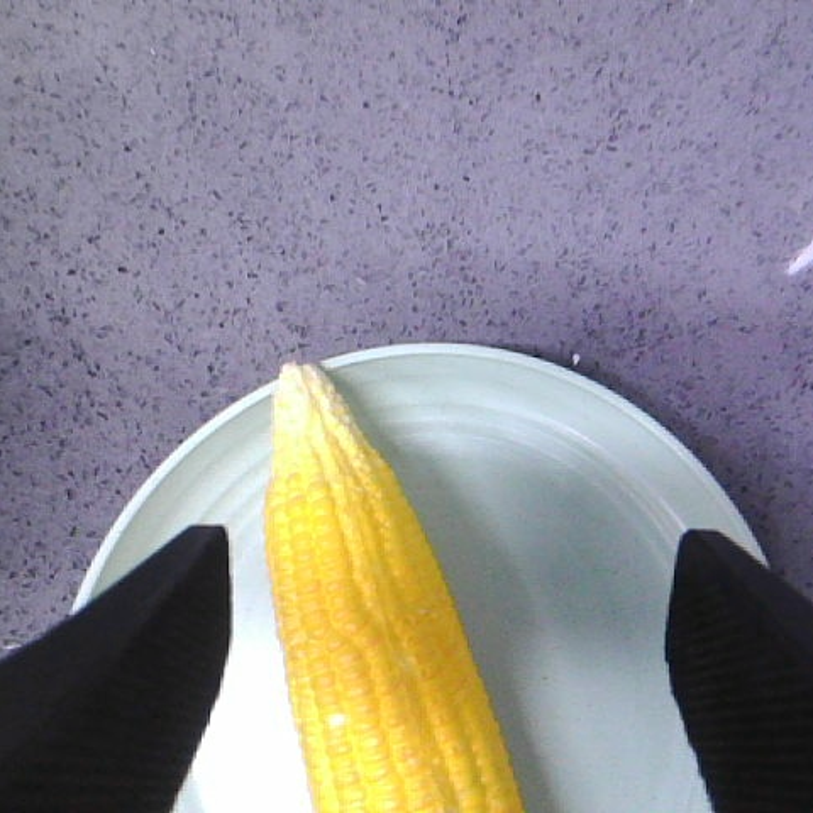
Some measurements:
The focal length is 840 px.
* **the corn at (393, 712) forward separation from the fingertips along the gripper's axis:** 0.053 m
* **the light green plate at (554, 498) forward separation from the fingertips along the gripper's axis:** 0.113 m
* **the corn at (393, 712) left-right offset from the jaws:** 0.015 m to the left
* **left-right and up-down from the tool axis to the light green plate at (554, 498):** 0.029 m to the right, 0.048 m down
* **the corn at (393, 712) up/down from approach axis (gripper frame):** 0.070 m down
